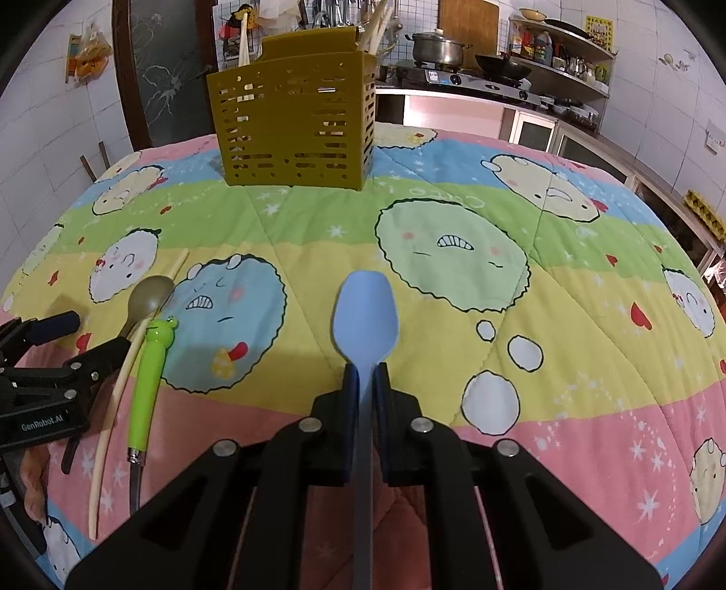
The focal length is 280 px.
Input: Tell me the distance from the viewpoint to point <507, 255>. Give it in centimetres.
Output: 18.2
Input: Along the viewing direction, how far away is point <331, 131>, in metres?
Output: 0.209
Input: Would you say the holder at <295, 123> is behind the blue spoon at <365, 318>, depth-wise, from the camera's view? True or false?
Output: true
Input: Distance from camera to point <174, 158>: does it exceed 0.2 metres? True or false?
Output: true
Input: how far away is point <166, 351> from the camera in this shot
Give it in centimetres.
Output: 13.1
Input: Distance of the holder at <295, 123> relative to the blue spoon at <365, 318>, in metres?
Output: 0.186
